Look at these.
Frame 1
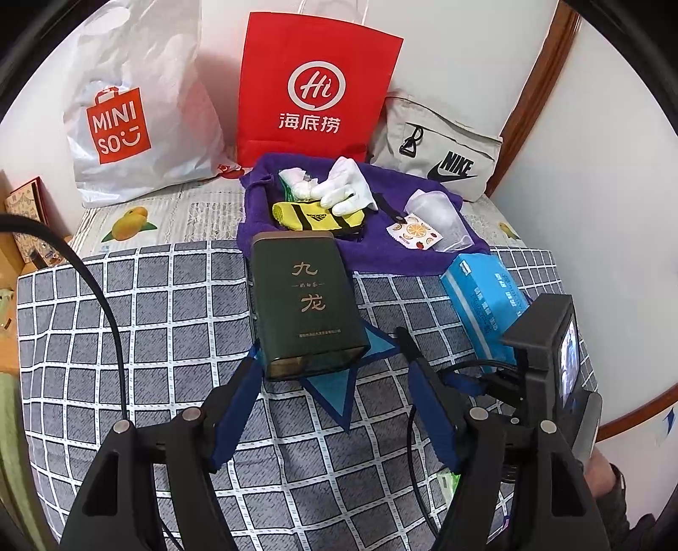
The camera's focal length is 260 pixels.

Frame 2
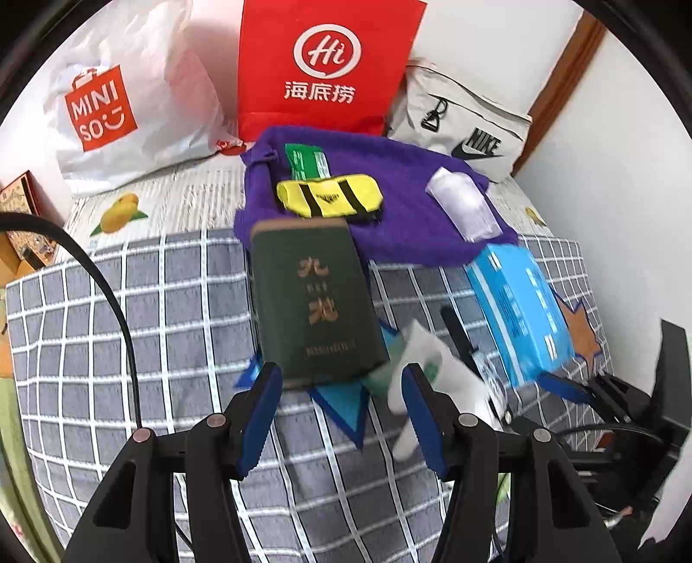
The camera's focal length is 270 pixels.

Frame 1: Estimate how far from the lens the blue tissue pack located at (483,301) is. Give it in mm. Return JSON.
{"value_mm": 266}
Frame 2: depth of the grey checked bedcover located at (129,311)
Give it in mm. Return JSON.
{"value_mm": 184}
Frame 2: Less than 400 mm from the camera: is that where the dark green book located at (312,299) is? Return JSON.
{"value": true}
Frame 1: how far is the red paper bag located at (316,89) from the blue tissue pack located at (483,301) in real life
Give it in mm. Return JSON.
{"value_mm": 371}
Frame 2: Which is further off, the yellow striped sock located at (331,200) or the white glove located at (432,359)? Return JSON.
{"value": "yellow striped sock"}
